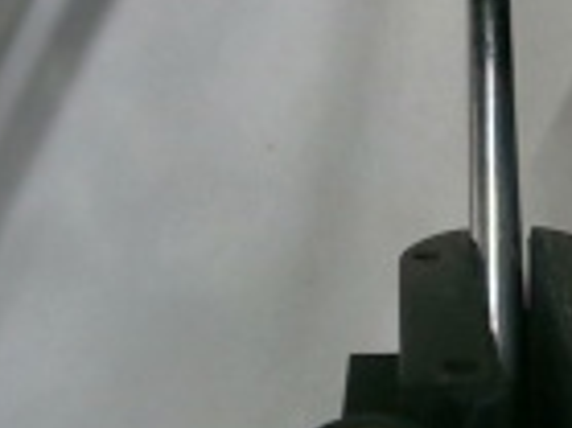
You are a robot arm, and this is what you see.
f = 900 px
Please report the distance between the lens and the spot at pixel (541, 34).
147 mm.
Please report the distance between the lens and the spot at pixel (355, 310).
149 mm.
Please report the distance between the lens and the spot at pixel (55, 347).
158 mm.
